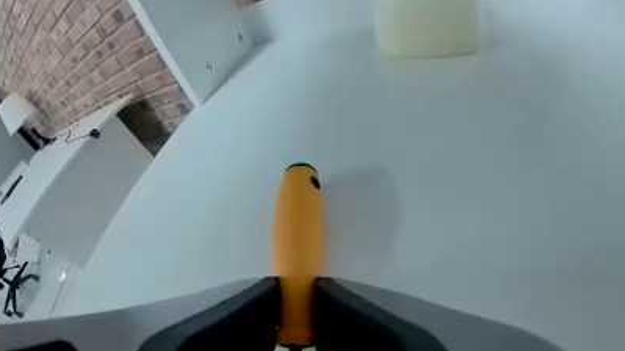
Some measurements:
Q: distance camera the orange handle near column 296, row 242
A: The orange handle near column 296, row 242 sits about 11.4 centimeters away.
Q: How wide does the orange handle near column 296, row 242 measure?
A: Looks like 2.7 centimeters.
